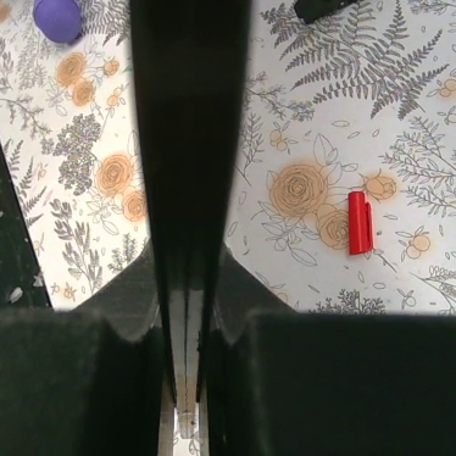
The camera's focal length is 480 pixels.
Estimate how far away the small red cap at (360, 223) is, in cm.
31.5
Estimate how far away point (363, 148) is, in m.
0.33
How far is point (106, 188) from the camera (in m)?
0.43
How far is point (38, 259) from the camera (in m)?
0.45
